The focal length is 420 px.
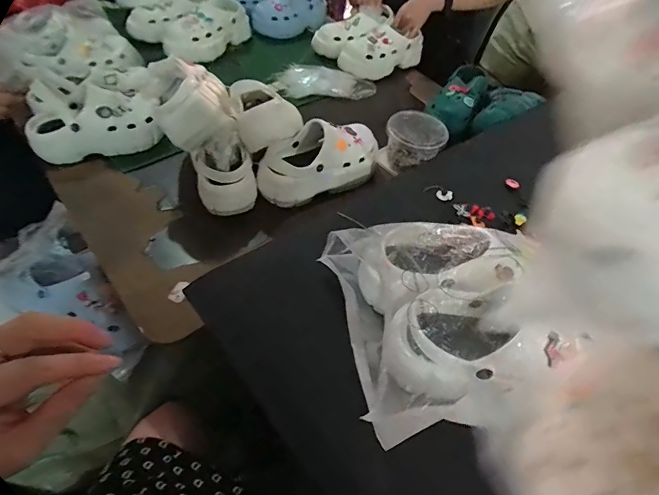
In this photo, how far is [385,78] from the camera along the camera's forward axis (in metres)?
1.125

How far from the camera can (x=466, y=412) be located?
0.424 meters

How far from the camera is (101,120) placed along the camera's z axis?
2.562 ft

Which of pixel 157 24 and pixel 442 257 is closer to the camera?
pixel 442 257

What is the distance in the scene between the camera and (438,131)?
0.767 metres

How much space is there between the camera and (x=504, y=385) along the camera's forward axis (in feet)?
1.360

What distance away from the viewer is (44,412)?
246 millimetres

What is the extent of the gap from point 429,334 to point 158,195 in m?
0.581

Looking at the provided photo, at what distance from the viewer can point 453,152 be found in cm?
78.0

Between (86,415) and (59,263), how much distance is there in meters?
0.267

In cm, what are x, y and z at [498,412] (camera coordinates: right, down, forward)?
(17.0, 16.6, 41.9)

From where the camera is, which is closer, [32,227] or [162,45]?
[32,227]

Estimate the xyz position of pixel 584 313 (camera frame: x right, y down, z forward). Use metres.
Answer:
(0.153, 0.039, 0.249)

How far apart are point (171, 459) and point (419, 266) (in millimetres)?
465

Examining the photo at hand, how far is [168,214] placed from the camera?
773mm

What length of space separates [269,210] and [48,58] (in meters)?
0.571

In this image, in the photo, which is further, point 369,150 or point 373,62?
point 373,62

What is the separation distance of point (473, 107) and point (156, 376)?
849 millimetres

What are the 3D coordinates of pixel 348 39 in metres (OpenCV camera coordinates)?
(0.053, -0.574, 1.150)

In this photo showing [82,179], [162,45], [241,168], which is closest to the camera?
[241,168]

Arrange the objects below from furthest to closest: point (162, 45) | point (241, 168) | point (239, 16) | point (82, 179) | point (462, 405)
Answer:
point (239, 16), point (162, 45), point (82, 179), point (241, 168), point (462, 405)

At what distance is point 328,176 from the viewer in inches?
30.92

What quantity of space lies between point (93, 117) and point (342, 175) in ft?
1.556
